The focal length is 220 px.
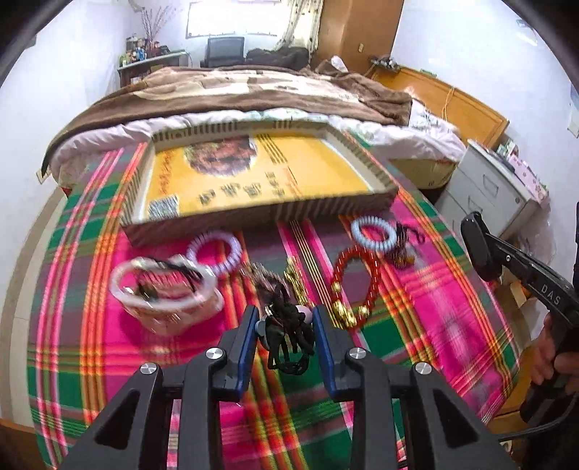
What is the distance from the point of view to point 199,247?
0.655 ft

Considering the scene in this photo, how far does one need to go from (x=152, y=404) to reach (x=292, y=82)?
5.021ft

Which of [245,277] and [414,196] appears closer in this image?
[245,277]

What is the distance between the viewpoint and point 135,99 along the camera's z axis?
0.550m

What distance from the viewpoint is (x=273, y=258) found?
0.207 metres

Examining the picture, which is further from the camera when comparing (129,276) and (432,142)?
(432,142)

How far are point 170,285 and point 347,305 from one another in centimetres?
14.7

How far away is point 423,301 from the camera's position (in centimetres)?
19.8

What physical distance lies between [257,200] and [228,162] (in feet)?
0.304

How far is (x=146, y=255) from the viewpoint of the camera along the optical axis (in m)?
0.187

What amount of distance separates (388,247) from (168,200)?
25.4 centimetres

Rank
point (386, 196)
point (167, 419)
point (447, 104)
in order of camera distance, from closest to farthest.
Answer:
point (167, 419), point (386, 196), point (447, 104)

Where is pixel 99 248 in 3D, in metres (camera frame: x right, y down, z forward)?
(-0.206, -0.005, 0.180)

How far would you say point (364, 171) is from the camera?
0.316m

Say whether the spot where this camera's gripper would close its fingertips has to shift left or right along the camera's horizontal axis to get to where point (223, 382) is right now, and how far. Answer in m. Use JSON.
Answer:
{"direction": "left", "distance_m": 0.022}

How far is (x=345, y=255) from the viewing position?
21.4 centimetres

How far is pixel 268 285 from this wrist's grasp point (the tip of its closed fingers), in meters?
0.058

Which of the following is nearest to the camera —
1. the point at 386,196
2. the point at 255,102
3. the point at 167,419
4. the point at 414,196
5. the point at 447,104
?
the point at 167,419

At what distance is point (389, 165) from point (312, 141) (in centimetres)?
15.7

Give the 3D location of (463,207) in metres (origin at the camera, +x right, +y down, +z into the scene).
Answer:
(0.839, -0.218, 0.794)

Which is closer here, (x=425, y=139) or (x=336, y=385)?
(x=336, y=385)

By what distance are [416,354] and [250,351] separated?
16.1 centimetres

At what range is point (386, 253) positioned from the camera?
0.230 m

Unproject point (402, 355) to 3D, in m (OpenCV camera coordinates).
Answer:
(0.101, 0.089, 0.161)

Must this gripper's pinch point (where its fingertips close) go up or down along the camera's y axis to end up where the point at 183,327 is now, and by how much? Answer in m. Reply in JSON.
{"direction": "down", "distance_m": 0.021}

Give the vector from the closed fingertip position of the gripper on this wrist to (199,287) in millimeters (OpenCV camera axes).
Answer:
(-59, -11, 12)

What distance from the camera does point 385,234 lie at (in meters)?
0.243
